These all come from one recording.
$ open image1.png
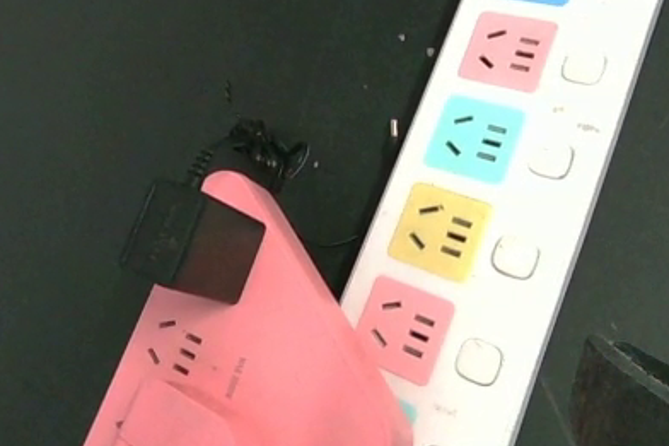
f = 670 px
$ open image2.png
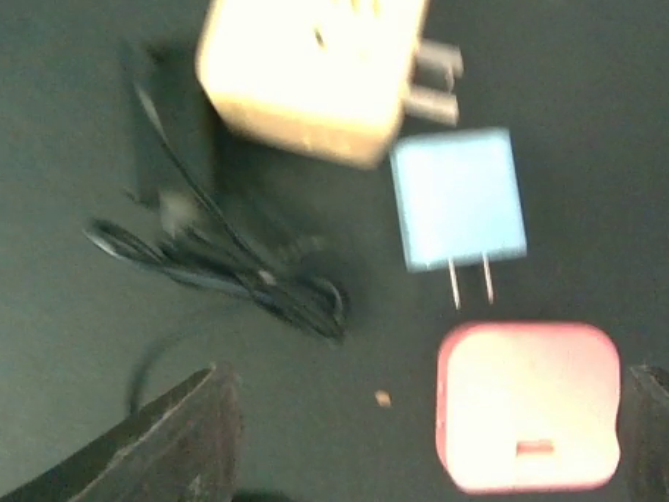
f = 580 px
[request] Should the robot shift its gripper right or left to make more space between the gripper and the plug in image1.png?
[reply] right
